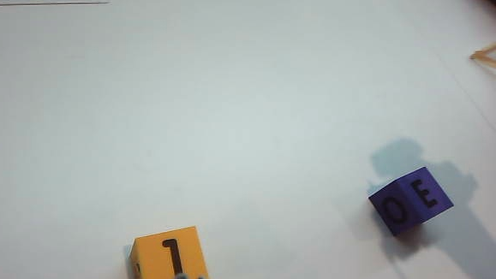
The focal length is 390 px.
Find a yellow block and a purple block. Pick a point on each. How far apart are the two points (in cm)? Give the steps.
Yellow block: pixel (162, 260), depth ≈ 30.8 cm
Purple block: pixel (410, 200), depth ≈ 41.5 cm
Gap in the image plane ≈ 24.7 cm
Depth gap = 41.5 − 30.8 = 10.7 cm
Distance = √(gap in the image plane² + depth gap²) = √(24.7² + 10.7²) = 26.9 cm
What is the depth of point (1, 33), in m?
0.44
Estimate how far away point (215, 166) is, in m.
0.43
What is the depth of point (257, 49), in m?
0.55
